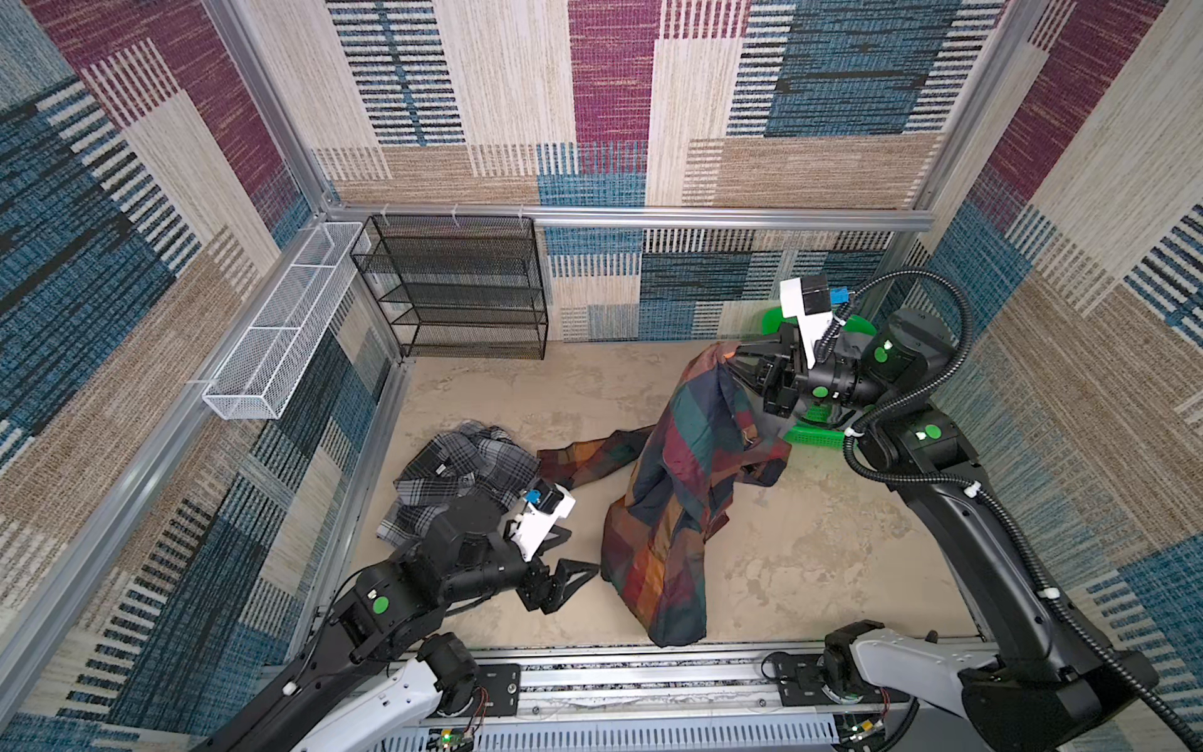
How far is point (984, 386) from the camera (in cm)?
84.4
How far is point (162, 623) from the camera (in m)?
0.603
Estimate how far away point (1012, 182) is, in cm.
77.0
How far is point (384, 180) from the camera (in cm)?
92.4
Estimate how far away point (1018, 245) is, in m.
0.761
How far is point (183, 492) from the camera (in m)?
0.640
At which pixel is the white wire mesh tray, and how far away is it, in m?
(260, 376), 0.717 m
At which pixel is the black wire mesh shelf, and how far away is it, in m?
(445, 286), 1.131 m
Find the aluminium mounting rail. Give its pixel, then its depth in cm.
(801, 690), 74.2 cm
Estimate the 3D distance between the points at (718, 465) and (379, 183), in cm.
82.6
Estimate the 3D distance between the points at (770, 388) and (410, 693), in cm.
58.8
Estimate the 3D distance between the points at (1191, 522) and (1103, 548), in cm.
11.8
